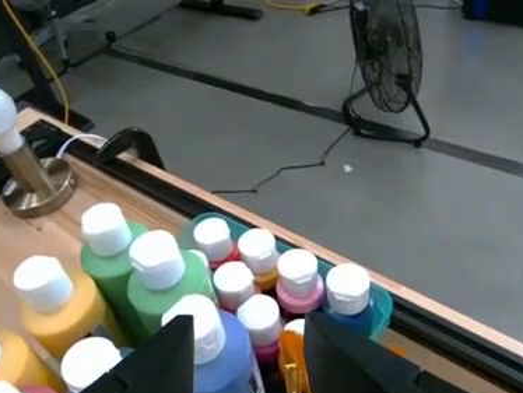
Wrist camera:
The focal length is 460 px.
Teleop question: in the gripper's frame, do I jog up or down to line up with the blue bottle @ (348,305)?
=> down
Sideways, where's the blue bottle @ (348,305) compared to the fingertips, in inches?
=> 3 inches to the right
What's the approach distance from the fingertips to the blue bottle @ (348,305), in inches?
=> 6 inches
